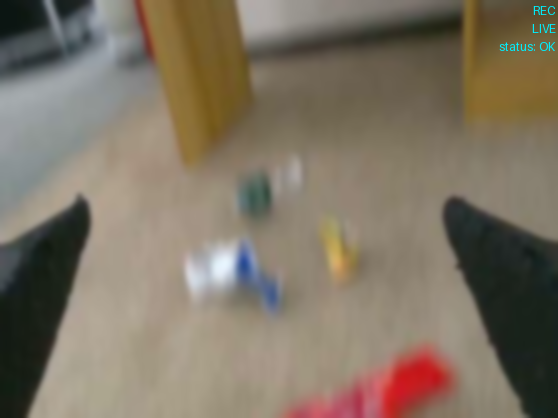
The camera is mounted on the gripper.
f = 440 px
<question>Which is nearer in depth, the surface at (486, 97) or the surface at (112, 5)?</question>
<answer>the surface at (486, 97)</answer>
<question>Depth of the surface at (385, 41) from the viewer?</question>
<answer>approximately 1.47 meters</answer>
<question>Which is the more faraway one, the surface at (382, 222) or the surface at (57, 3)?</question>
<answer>the surface at (57, 3)</answer>
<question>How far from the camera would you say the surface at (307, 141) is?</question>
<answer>approximately 1.10 meters</answer>
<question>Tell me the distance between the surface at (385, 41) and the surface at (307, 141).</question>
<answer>approximately 0.55 meters</answer>
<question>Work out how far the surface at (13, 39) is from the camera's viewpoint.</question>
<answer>approximately 2.56 meters</answer>
